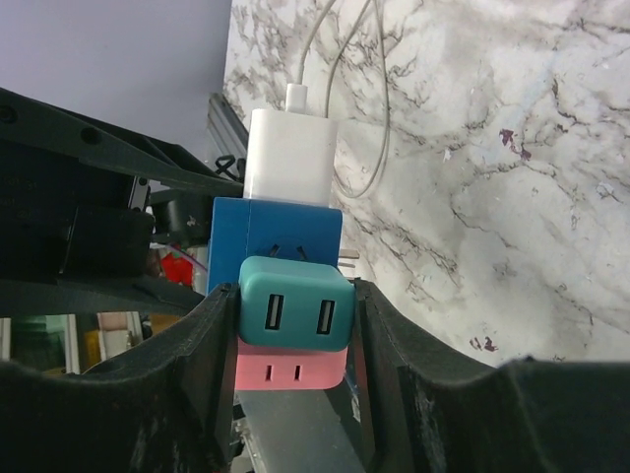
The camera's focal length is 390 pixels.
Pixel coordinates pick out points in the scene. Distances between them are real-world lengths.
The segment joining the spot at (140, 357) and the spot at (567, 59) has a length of 9.1 in.
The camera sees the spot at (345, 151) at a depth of 14.8 in.
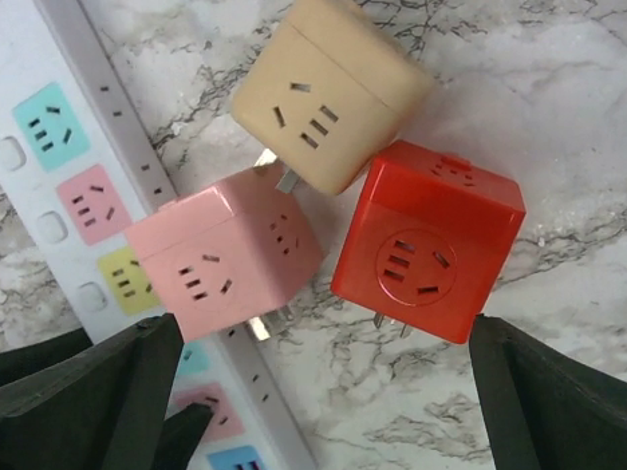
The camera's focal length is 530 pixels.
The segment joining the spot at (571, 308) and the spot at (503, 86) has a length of 4.3 in.
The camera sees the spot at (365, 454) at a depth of 11.9 in.
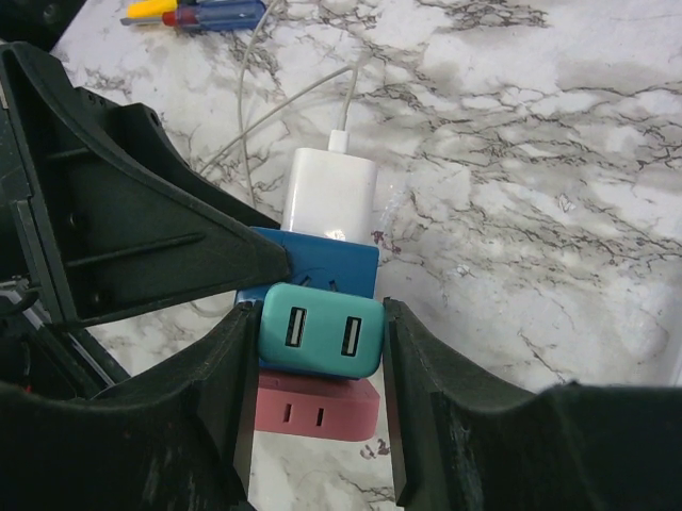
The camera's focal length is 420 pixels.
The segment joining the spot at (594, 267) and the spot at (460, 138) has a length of 4.4 in.
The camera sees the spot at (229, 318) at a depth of 4.9 in.
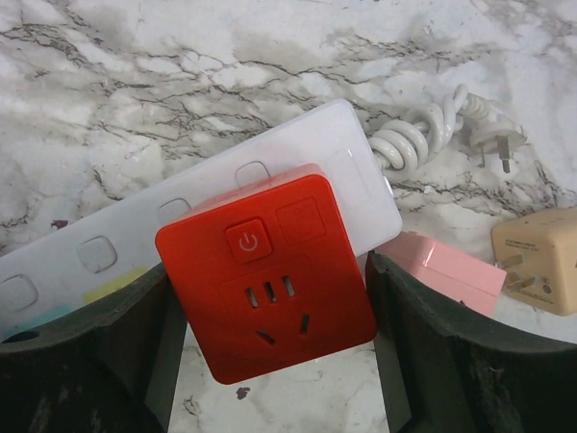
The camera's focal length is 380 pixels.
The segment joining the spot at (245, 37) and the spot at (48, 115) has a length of 4.9 in.
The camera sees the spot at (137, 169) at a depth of 8.9 in.
